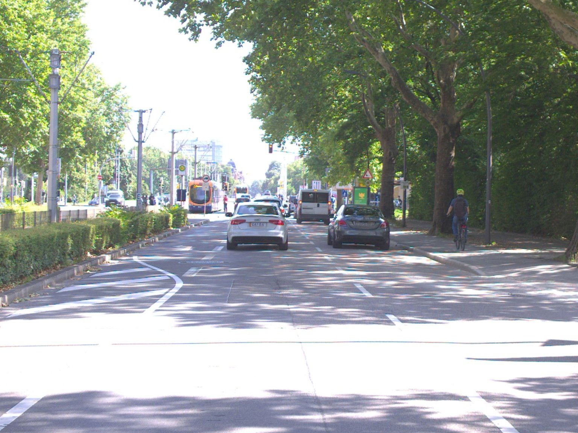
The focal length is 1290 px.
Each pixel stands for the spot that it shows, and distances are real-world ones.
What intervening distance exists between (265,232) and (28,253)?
1590 cm

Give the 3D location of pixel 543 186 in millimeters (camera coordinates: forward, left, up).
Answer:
(52090, -10324, 1205)

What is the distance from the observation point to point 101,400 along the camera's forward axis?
9.71m

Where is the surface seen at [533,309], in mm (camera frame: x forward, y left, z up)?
(19079, -3622, -1371)

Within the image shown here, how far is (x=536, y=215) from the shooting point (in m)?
52.1

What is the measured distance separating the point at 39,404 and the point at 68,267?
54.3ft

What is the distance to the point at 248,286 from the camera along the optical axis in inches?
872

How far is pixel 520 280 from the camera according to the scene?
26082mm

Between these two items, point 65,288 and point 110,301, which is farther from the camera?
point 65,288

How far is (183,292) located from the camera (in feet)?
68.6

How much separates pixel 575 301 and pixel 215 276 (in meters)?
7.59

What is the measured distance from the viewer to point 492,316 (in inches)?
692

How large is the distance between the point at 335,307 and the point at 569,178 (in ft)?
101

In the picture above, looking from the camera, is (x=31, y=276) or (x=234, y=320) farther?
(x=31, y=276)

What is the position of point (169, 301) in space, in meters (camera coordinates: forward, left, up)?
(19.27, 1.78, -1.26)

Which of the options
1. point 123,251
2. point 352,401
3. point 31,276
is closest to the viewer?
point 352,401

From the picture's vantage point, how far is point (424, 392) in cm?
1039

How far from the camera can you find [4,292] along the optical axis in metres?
19.1

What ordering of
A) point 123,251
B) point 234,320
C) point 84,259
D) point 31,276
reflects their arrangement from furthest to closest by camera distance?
point 123,251 > point 84,259 > point 31,276 > point 234,320

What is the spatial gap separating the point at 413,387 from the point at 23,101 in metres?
70.5

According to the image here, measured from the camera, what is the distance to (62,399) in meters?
9.75

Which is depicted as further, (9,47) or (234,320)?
(9,47)

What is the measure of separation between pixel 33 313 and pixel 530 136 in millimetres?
35000
